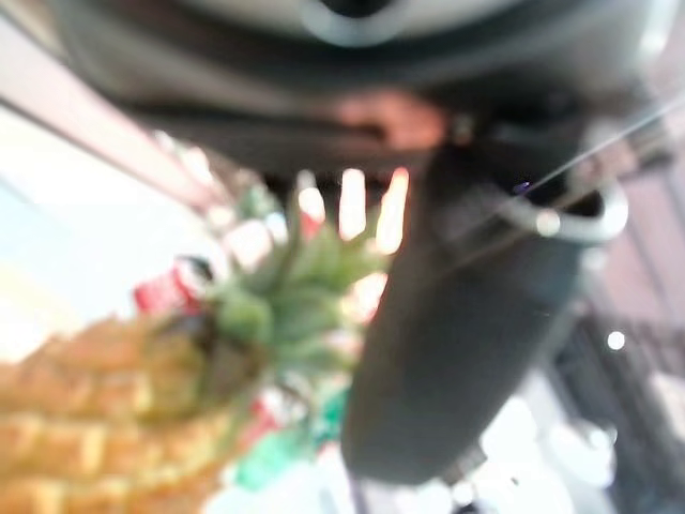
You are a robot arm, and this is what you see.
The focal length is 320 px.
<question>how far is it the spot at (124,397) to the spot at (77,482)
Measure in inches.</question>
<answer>~0.9 in</answer>
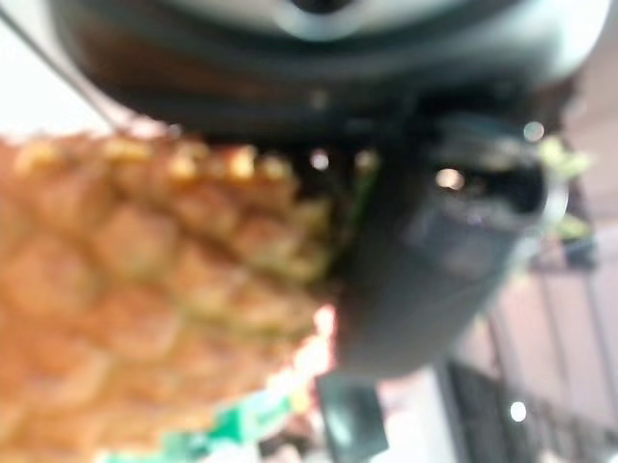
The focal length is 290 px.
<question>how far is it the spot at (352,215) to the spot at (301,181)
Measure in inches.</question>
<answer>~0.6 in</answer>
